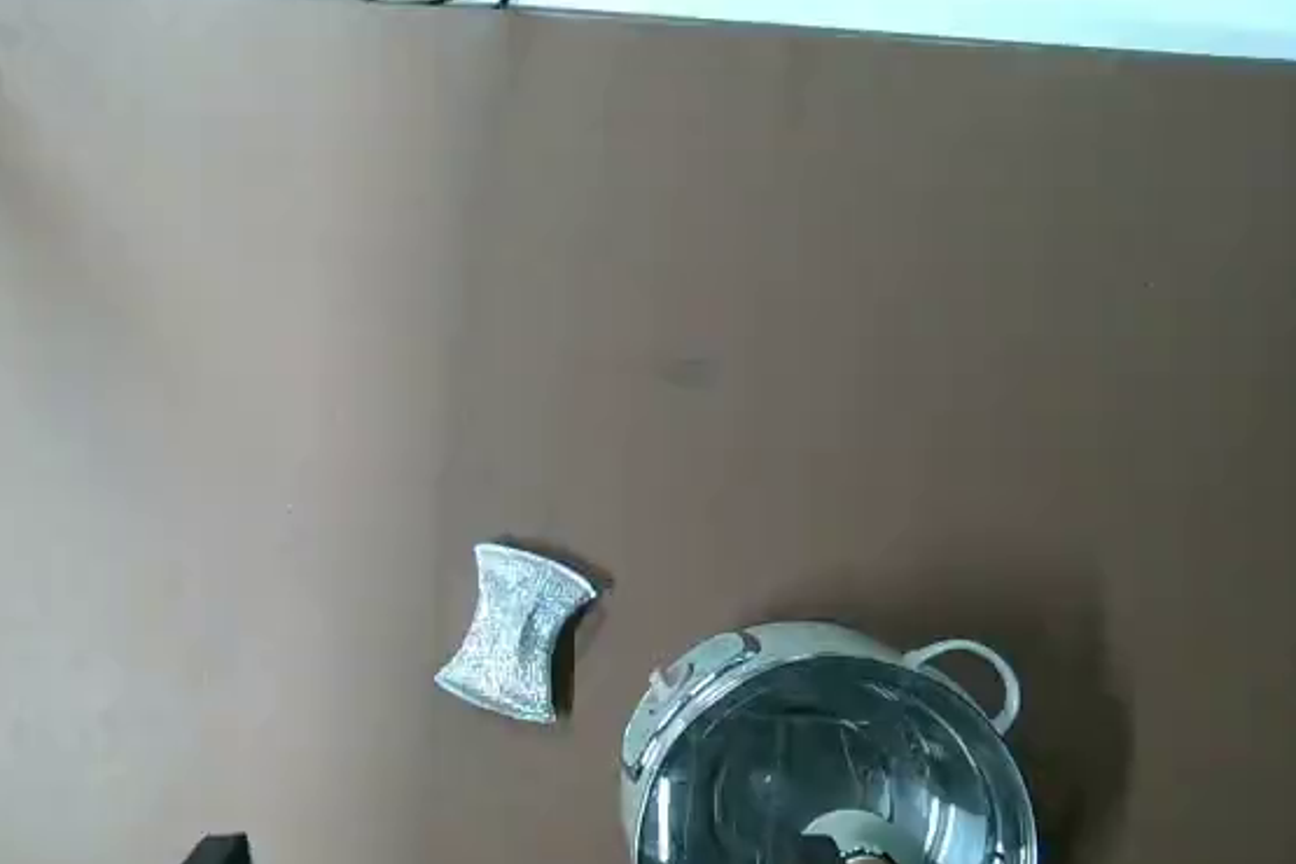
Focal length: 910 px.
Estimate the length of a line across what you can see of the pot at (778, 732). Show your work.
Real span ≈ 23.7 cm
Edges: (629, 847), (1031, 810)
Apparent span = √((1031 - 629)² + (847 - 810)²) = 404 px
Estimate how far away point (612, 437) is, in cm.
67.5
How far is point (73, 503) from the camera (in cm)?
68.5
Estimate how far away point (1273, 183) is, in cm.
66.1
